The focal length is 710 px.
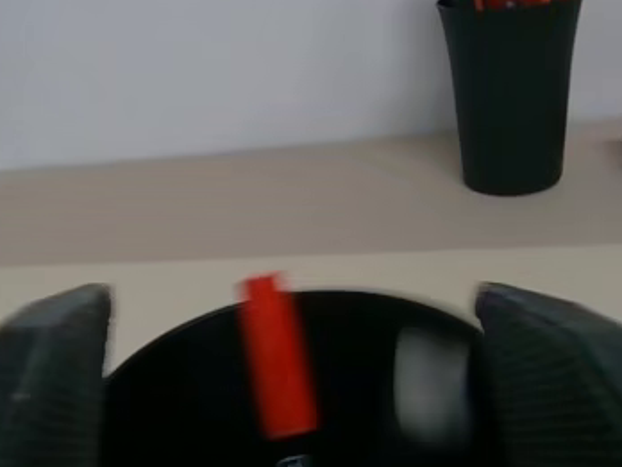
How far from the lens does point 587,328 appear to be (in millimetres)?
80

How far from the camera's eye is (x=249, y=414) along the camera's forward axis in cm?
14.5

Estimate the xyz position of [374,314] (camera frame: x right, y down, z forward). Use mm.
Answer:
(12, 16, 142)

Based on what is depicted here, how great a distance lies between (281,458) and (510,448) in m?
0.064

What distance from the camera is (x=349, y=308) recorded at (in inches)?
5.63

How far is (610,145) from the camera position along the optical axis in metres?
0.490

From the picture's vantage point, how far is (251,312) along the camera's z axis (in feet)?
0.443

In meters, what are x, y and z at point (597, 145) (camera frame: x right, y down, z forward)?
(0.188, -0.058, 0.491)

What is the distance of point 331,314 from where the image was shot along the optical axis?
0.144m

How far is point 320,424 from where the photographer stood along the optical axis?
145 millimetres

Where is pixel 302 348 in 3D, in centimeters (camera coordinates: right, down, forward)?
(-0.2, 2.3, 14.6)

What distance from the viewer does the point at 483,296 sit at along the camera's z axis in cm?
10.4

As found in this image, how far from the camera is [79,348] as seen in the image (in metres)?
0.082
